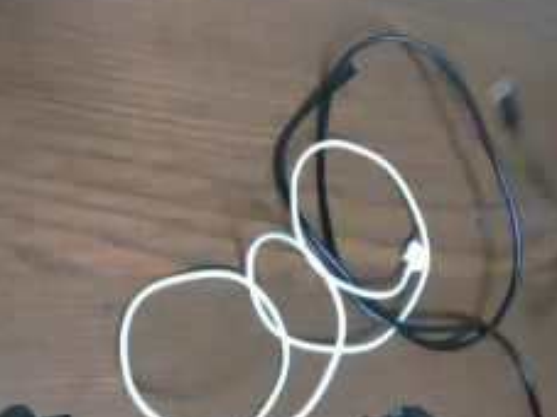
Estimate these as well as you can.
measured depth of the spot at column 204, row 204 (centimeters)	44.3
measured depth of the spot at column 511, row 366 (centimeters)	53.9
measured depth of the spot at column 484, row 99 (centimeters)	58.3
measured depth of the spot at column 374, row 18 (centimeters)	54.4
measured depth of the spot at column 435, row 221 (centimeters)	53.2
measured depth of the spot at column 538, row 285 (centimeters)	57.1
